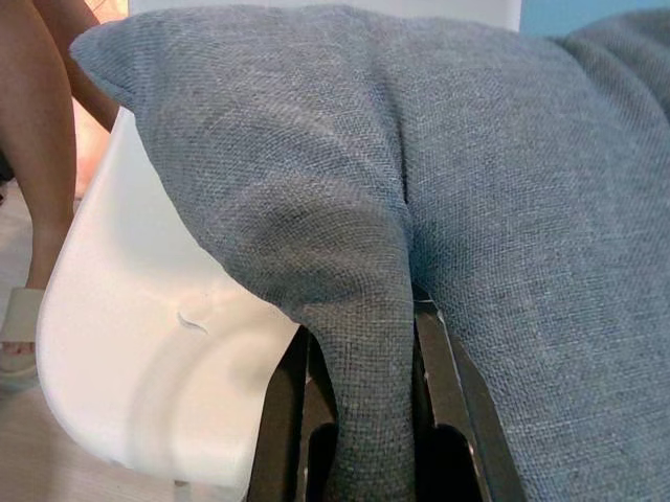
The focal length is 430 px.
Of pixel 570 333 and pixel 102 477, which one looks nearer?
pixel 570 333

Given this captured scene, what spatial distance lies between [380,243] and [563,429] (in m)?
0.056

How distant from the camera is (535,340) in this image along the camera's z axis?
0.310ft

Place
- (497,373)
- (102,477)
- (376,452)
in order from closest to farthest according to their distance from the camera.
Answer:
(376,452), (497,373), (102,477)

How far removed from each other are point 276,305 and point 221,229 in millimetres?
21

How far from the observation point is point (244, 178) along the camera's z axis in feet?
0.310

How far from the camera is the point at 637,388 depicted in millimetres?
97

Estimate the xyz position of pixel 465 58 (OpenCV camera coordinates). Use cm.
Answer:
(4.0, -6.0, 13.3)

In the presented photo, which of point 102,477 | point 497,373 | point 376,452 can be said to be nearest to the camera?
point 376,452

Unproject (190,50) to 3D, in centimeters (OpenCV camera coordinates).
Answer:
(-4.1, -5.6, 11.9)

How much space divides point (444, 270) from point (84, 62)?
0.139 m

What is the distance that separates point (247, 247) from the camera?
8.9 cm

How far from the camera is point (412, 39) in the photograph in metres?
0.135

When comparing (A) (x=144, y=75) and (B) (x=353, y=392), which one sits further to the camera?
(A) (x=144, y=75)

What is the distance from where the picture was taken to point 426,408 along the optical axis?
0.066 meters

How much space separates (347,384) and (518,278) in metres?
0.054

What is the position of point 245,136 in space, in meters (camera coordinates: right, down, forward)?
(-0.021, -0.026, 0.098)

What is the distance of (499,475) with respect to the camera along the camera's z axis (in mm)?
59

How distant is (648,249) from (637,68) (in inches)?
3.00

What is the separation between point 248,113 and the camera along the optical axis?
3.97 inches

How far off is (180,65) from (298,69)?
3.4cm

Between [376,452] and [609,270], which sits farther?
[609,270]

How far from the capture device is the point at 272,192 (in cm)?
9.0
